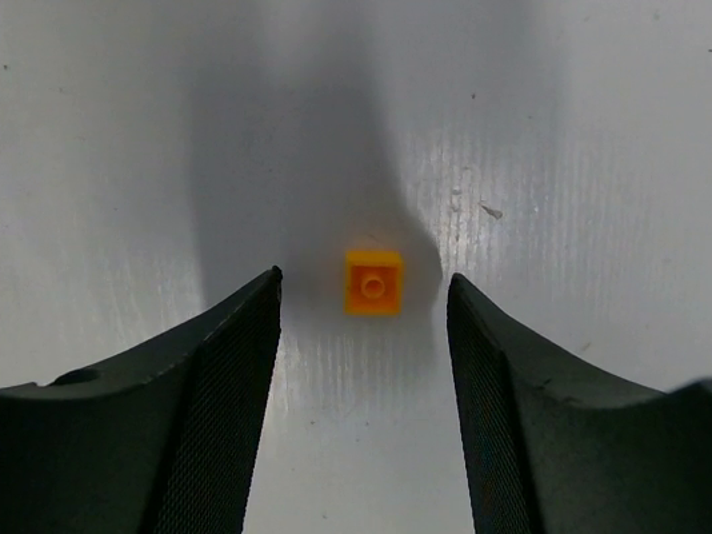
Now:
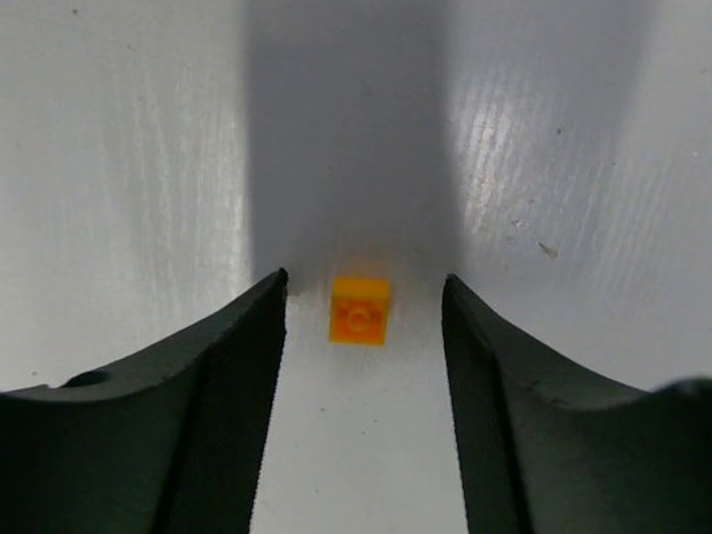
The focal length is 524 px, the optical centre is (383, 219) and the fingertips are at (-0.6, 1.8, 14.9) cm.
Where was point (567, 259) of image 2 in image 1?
[512, 218]
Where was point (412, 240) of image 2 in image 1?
[363, 225]
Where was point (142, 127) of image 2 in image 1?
[83, 162]
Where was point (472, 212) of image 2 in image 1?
[412, 188]
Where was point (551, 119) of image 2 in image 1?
[466, 89]
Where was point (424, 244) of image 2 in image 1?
[375, 227]
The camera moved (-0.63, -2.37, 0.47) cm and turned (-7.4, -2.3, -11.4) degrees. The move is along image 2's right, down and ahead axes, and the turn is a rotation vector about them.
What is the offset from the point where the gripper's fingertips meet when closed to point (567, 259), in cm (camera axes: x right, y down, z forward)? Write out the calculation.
Match in image 1: (512, 218)
Lens distortion: small
Corrected for the turn = (512, 218) rotated by (7.4, 2.3, 11.4) degrees = (540, 178)
Shift in y = 178 − 259 = -81 px
Pixels from centre = 178 − 219 = -41 px
Depth = (focal length × move down − pixels from centre × move ahead) ÷ shift = (524 × (-2.37) − (-41) × 0.47) ÷ (-81) = (-1241.88 − (-19.27)) ÷ (-81) = -1222.61 ÷ (-81) = 15.1 cm
Right of the camera = (x − centre x) × depth ÷ focal length = (567 − 383) × 15.1 ÷ 524 = 5.3 cm
Down from the camera = (y − centre y) × depth ÷ focal length = (259 − 219) × 15.1 ÷ 524 = 1.2 cm
Offset = (right, down, depth) − fingertips = (5.3, 1.2, 15.1) − (-0.6, 1.8, 14.9) = (5.9, -0.6, 0.2) cm
Would closing now pinch that exact spot? no
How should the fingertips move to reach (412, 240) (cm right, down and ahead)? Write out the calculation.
Match in image 1: (363, 225)
Lens distortion: small
Corrected for the turn = (363, 225) rotated by (7.4, 2.3, 11.4) degrees = (390, 155)
Shift in y = 155 − 240 = -85 px
Pixels from centre = 155 − 219 = -64 px
Depth = (focal length × move down − pixels from centre × move ahead) ÷ shift = (524 × (-2.37) − (-64) × 0.47) ÷ (-85) = (-1241.88 − (-30.08)) ÷ (-85) = -1211.8 ÷ (-85) = 14.3 cm
Right of the camera = (x − centre x) × depth ÷ focal length = (412 − 383) × 14.3 ÷ 524 = 0.8 cm
Down from the camera = (y − centre y) × depth ÷ focal length = (240 − 219) × 14.3 ÷ 524 = 0.6 cm
Offset = (right, down, depth) − fingertips = (0.8, 0.6, 14.3) − (-0.6, 1.8, 14.9) = (1.4, -1.2, -0.6) cm
Would closing now pinch that exact spot? maybe
